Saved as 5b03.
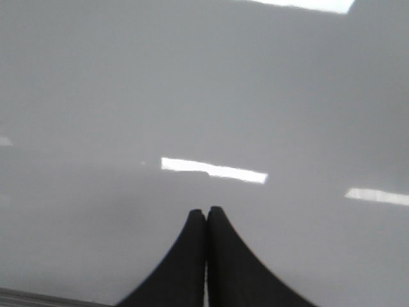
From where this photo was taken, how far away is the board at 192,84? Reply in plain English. 25.2 centimetres or so.
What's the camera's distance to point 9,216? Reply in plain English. Estimated at 23.5 centimetres.
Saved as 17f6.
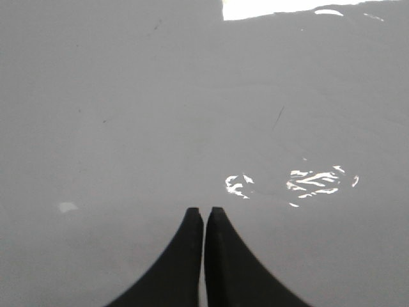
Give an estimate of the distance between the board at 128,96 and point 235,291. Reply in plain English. It's about 16.4 centimetres.
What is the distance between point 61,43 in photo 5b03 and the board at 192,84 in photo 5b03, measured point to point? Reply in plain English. About 11.0 centimetres apart.
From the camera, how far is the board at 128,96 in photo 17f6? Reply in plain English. Its depth is about 20.8 centimetres.
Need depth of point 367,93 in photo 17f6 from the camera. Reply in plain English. Roughly 20.8 centimetres from the viewpoint.
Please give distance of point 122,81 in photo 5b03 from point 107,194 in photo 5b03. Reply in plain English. About 9.0 centimetres, straight-line.
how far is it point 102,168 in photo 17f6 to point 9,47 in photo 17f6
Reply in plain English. Roughly 10.6 centimetres in a straight line.
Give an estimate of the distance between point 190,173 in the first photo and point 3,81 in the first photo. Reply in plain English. That's roughly 16.3 centimetres.
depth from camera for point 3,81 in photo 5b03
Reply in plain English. About 24.8 centimetres from the camera.
